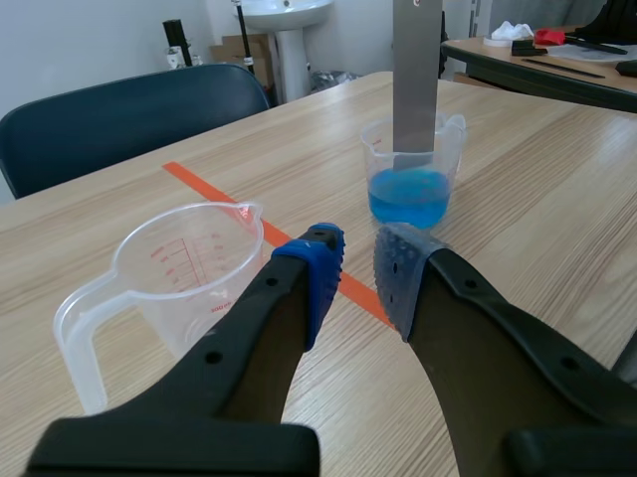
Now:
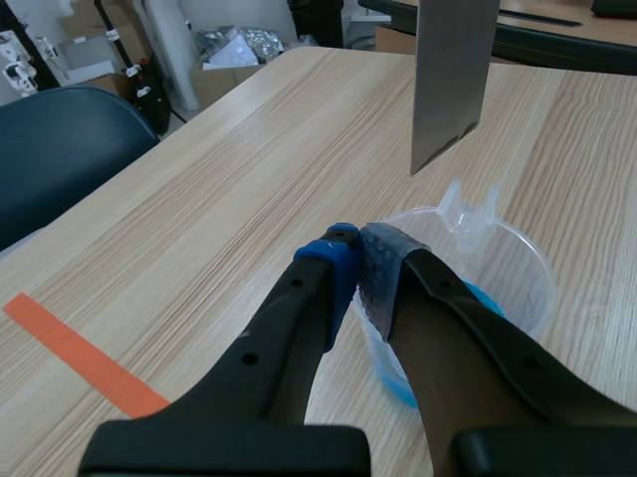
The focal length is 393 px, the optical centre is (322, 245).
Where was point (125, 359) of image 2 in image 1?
[229, 191]
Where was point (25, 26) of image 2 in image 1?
[189, 45]
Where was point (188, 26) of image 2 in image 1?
[308, 67]
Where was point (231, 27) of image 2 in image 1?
[342, 72]
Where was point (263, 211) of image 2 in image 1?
[328, 146]
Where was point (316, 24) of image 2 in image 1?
hidden
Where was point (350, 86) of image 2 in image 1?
hidden
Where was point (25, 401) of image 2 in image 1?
[171, 199]
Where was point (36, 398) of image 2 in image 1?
[177, 199]
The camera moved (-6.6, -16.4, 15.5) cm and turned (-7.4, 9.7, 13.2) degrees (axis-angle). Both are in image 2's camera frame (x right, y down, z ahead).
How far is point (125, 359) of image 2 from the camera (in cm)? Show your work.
Match in image 1: (229, 191)
Lens distortion: small
With the camera's turn undone = (229, 191) rotated by (7.4, -9.7, -13.2) degrees = (135, 166)
Parallax in y = 166 - 359 = -193 px
Pixels from centre = 166 - 245 = -79 px
Depth = (focal length × move down - pixels from centre × move ahead) / parallax = (393 × (-16.4) - (-79) × 15.5) / (-193) = (-6445.2 - (-1224.5)) / (-193) = -5220.7 / (-193) = 27.1 cm
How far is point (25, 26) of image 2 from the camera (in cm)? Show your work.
Match in image 1: (189, 45)
Lens distortion: small
With the camera's turn undone = (189, 45) rotated by (7.4, -9.7, -13.2) degrees = (38, 6)
Parallax in y = 6 - 26 = -20 px
Pixels from centre = 6 - 245 = -239 px
Depth = (focal length × move down - pixels from centre × move ahead) / parallax = (393 × (-16.4) - (-239) × 15.5) / (-20) = (-6445.2 - (-3704.5)) / (-20) = -2740.7 / (-20) = 137.0 cm
